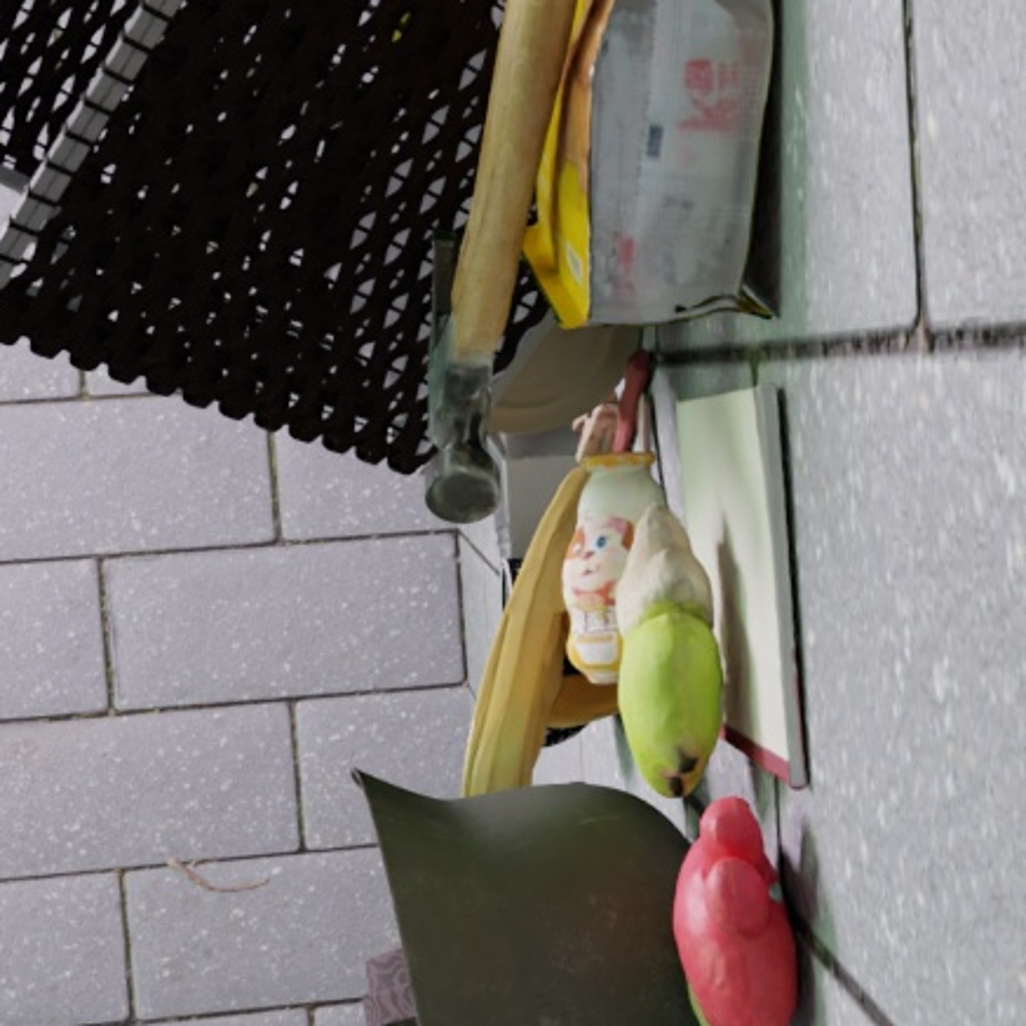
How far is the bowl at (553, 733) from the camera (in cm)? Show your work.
Edges: (519, 556), (563, 742)
Physical span across the view ≈ 12.0 cm
Apparent span = √((563 − 519)² + (742 − 556)²) = 191 px
Focal length ≈ 2150 px
Depth = focal length × physical span / apparent span = 2150 × 12.0 / 191 = 135.1 cm
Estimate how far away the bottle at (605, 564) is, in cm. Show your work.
Edges: (635, 453), (578, 672)
Physical span across the view ≈ 10.7 cm
Apparent span = √((635 − 578)² + (672 − 453)²) = 226 px
Depth = focal length × physical span / apparent span = 2150 × 10.7 / 226 = 101.8 cm
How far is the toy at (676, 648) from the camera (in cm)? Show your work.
Edges: (661, 501), (667, 797)
Physical span across the view ≈ 12.4 cm
Apparent span = √((667 − 661)² + (797 − 501)²) = 296 px
Depth = focal length × physical span / apparent span = 2150 × 12.4 / 296 = 90.1 cm
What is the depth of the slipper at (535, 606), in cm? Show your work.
Edges: (593, 456), (530, 785)
Physical span across the view ≈ 17.8 cm
Apparent span = √((593 − 530)² + (785 − 456)²) = 335 px
Depth = focal length × physical span / apparent span = 2150 × 17.8 / 335 = 114.2 cm
